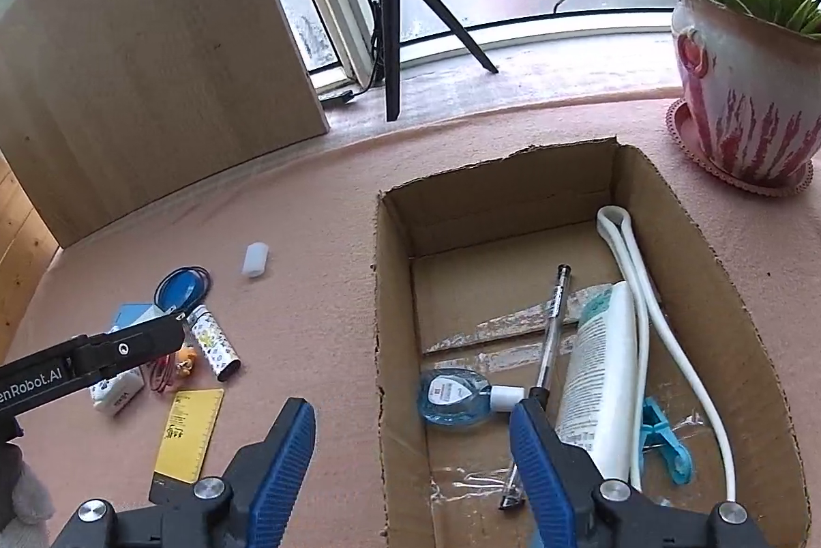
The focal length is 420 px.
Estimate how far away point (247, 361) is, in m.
0.293
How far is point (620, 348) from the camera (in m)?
0.177
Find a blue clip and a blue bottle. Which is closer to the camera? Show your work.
Blue clip: pixel (656, 436), depth: about 17.3 cm
Blue bottle: pixel (455, 398), depth: about 21.2 cm
Depths: 17.3 < 21.2
Closer: blue clip
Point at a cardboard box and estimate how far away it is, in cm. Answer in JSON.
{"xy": [474, 245], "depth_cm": 28.8}
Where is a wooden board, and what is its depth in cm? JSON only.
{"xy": [144, 66], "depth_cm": 37.9}
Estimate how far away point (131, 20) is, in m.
0.334
